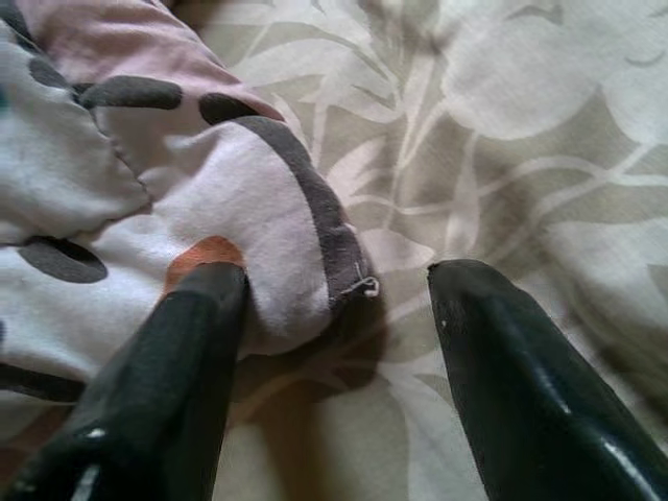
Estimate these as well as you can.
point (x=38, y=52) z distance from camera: 0.100 metres
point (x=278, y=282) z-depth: 0.091 metres
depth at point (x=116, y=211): 0.102 metres
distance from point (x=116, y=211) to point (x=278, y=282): 0.046 metres
